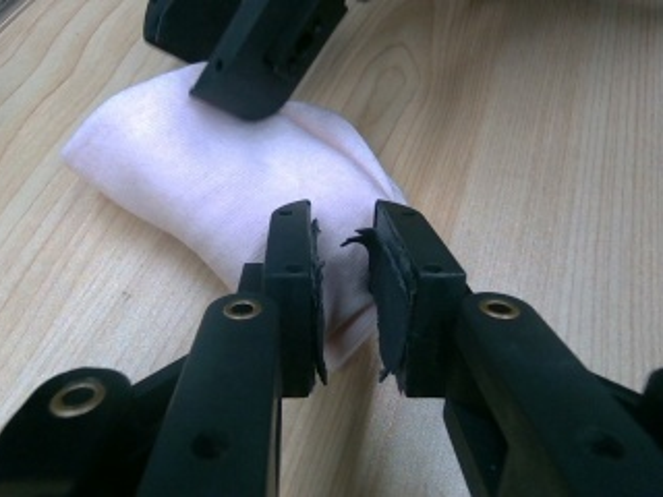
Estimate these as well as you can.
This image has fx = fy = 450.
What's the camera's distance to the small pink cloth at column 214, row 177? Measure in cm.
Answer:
10.0 cm
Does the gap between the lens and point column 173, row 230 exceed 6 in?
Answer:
no
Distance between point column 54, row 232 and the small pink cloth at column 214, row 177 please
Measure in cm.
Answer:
6.3 cm
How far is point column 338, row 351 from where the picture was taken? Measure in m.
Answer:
0.105 m
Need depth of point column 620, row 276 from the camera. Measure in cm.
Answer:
12.7 cm
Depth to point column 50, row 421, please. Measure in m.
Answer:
0.049 m
